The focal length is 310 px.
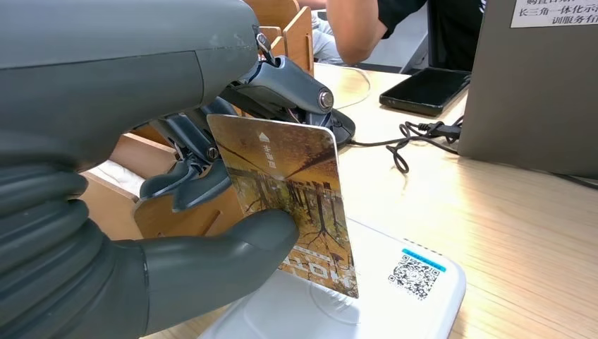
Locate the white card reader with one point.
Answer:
(423, 296)

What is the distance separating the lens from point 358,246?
0.558ft

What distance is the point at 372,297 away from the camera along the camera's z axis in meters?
0.145
